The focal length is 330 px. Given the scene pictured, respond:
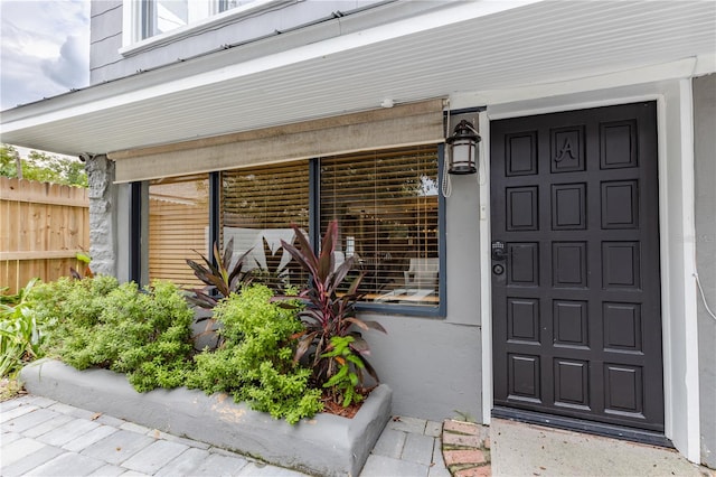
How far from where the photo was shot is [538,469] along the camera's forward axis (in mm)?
2074

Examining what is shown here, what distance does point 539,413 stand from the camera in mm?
2646

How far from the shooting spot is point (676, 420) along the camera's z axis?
2281 millimetres

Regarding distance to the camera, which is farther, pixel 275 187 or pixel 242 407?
pixel 275 187

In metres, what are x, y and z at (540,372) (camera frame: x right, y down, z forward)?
(1.46, 1.07, 2.67)

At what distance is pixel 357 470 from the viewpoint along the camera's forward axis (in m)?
2.10

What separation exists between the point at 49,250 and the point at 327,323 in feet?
16.9

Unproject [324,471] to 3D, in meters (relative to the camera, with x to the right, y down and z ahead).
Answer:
(-0.21, 1.46, 2.09)

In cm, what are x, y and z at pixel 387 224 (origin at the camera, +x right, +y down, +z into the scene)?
(28, -13, 313)

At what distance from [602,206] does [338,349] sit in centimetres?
226

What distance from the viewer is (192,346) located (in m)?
3.22

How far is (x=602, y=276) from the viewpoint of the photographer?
8.29ft

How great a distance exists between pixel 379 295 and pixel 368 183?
1.06 metres

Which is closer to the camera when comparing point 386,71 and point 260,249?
point 386,71

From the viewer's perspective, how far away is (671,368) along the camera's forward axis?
232cm

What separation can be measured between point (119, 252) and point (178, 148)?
5.52 ft

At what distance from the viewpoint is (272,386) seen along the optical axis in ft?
7.70

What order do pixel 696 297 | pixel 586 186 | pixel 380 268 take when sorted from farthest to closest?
pixel 380 268
pixel 586 186
pixel 696 297

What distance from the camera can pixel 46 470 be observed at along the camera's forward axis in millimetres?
2139

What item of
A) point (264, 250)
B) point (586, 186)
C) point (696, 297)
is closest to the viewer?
point (696, 297)

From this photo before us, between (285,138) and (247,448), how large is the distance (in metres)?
2.60

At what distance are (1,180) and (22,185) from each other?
0.22 meters

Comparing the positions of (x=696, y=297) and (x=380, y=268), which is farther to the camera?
(x=380, y=268)
